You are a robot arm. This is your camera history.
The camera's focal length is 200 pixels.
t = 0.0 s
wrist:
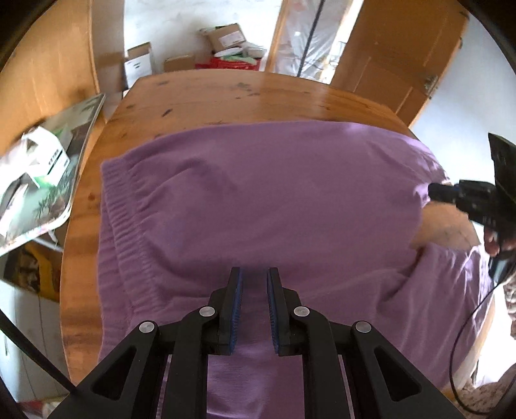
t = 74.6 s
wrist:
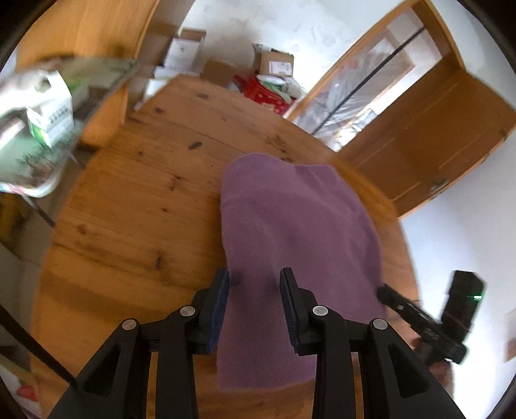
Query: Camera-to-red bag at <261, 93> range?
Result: about 94.3 centimetres
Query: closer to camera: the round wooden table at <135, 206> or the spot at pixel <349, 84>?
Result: the round wooden table at <135, 206>
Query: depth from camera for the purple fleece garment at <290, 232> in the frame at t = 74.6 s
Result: about 17.9 centimetres
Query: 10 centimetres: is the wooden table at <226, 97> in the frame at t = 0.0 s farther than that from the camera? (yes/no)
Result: yes
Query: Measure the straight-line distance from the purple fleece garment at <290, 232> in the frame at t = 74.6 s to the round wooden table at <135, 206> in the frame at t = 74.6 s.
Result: about 14.7 centimetres
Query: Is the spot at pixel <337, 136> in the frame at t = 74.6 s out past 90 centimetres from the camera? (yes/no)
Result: yes
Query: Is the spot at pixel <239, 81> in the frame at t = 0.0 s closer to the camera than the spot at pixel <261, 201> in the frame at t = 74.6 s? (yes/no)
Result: no
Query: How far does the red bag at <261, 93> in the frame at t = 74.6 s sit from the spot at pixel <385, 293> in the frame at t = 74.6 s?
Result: about 109.7 centimetres
